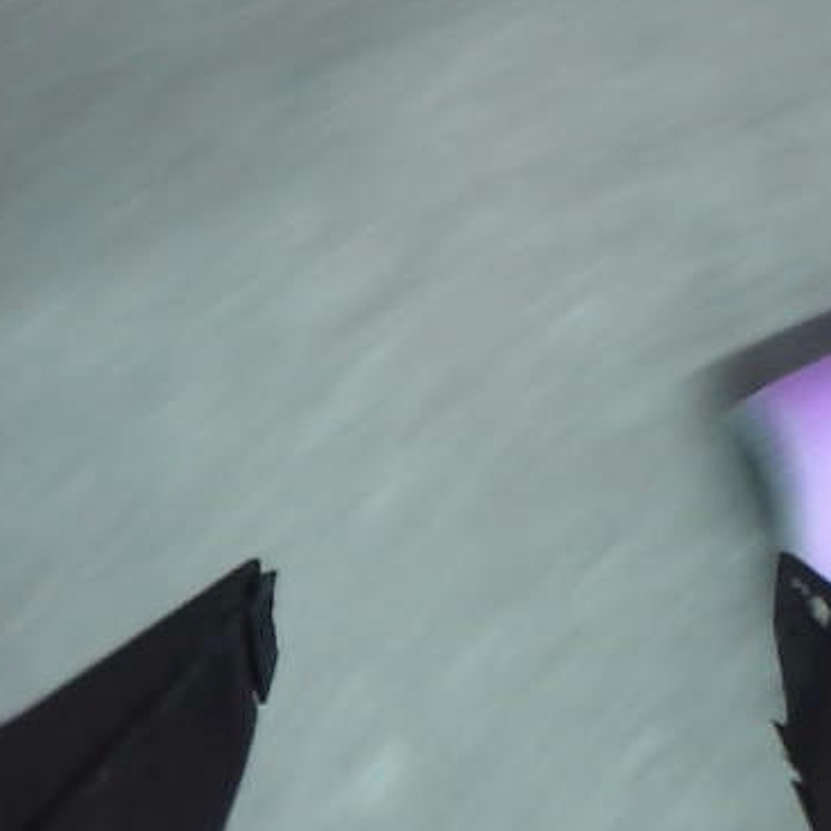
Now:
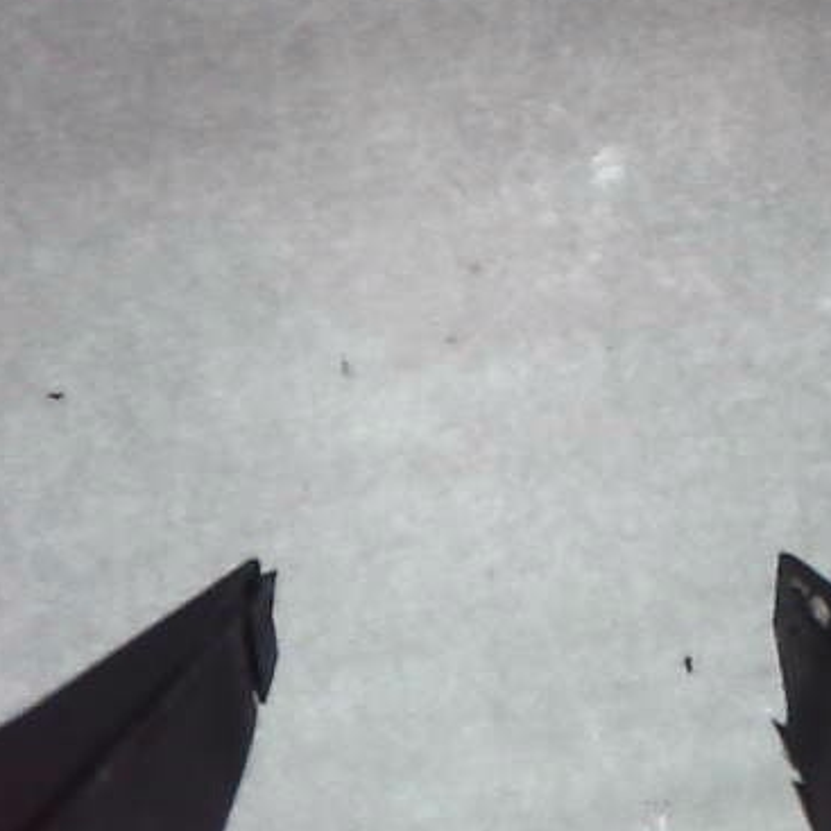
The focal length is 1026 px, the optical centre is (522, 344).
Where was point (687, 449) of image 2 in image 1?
out of view
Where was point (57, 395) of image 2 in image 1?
out of view
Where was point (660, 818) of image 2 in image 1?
out of view
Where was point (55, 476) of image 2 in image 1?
out of view
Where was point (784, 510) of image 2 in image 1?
out of view
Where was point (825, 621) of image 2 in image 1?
on the gripper
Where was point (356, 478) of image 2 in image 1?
out of view
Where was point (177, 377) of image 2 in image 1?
out of view
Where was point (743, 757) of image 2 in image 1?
out of view
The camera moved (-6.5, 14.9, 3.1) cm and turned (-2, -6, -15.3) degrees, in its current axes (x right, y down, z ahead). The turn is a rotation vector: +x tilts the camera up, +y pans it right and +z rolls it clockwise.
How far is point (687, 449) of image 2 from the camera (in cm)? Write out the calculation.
Match in image 1: out of view, so can't triangulate
Depth ≈ 28.1 cm
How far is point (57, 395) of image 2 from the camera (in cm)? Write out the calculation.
Match in image 1: out of view, so can't triangulate
Depth ≈ 26.7 cm
